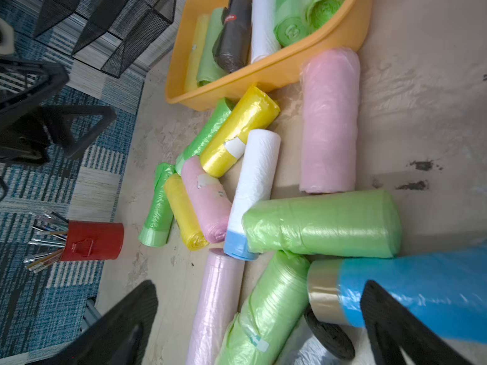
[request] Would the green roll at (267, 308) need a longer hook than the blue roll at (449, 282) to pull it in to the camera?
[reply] yes
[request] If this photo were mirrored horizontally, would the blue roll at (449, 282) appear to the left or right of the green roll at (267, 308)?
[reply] left
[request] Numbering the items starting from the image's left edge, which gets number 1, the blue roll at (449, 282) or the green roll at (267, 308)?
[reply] the green roll
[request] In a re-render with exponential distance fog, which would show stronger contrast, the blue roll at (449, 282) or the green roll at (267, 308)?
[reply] the blue roll
